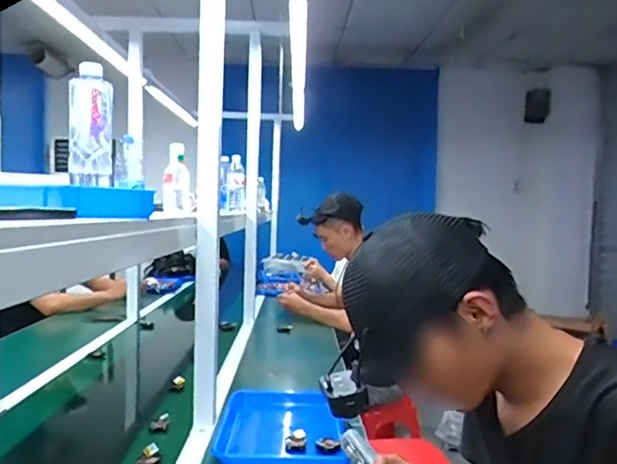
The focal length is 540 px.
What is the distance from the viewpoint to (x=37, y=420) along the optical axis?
2.347 m

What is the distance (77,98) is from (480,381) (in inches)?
27.62

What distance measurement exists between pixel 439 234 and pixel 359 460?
365mm

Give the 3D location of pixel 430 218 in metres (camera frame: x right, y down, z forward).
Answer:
(0.149, -0.016, 0.663)

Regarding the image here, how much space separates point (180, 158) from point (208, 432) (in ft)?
2.840

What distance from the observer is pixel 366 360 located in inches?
25.56

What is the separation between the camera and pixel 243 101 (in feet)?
7.117

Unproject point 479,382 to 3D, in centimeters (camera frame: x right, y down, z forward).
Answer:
(19.8, 17.3, 62.8)

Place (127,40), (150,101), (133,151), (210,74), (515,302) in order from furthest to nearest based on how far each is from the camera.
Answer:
(150,101), (127,40), (133,151), (210,74), (515,302)

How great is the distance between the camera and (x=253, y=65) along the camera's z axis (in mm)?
2123

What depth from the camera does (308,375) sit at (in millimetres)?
1528

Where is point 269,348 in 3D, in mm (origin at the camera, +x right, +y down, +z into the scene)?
(-162, 485, 2266)

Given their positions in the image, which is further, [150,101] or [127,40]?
[150,101]

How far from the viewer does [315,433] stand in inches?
44.45

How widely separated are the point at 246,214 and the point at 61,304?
2.737ft

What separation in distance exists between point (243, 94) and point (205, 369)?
52.93 inches

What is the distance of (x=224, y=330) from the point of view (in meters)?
2.004

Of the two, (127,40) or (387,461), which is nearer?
(387,461)

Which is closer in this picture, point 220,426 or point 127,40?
point 220,426

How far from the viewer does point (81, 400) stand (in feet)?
8.500

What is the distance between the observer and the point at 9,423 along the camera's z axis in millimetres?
2199

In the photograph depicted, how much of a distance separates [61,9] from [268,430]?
1.673 m

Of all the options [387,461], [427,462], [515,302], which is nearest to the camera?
[515,302]
